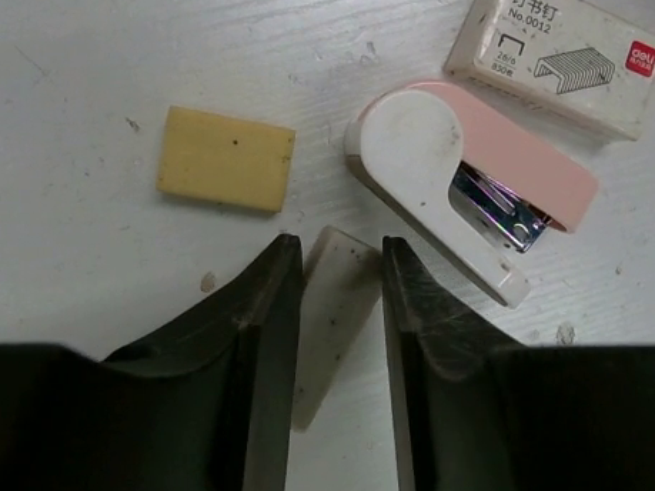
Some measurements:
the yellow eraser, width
about 2.1 cm

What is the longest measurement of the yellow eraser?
about 3.2 cm

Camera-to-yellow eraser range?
about 14.2 cm

